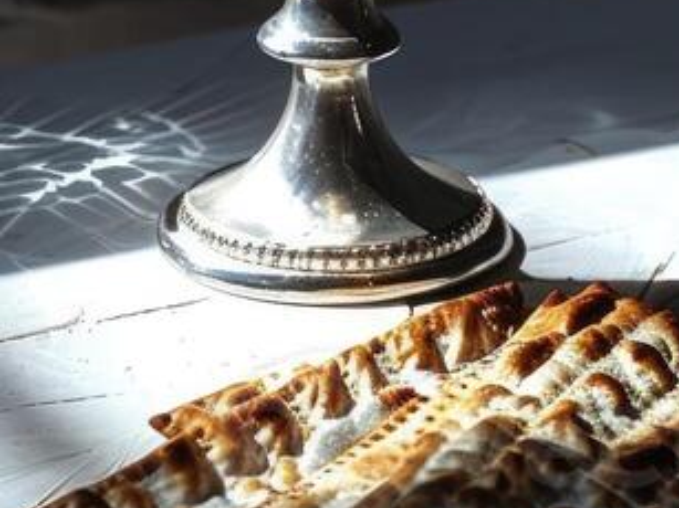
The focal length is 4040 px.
**Question:** The goblet base located at <332, 261> and point <646, 69>: which is further from the camera?
**Answer:** point <646, 69>

**Question:** Tell me how far into the scene the goblet stem located at <335, 151> sits, measured from the camera. In cm, please.
**Answer:** about 69.5 cm

**Question:** What is the distance between the camera and point <421, 73>? In cm, please.
**Answer:** about 80.0 cm

**Question:** What is the distance between the camera and point <326, 138>? In cm, please.
**Answer:** about 69.6 cm

